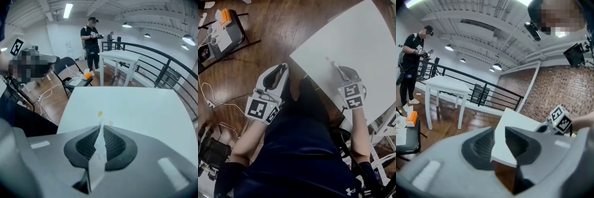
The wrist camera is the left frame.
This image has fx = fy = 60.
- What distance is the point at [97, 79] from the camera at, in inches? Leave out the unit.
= 59.4
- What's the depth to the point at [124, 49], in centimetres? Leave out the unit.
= 136.6
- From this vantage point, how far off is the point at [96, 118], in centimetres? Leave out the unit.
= 15.9
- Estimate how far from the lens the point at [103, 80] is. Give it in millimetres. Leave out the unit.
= 1129
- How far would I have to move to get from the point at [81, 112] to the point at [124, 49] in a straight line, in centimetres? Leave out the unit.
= 214.7
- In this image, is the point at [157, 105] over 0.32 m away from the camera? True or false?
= False
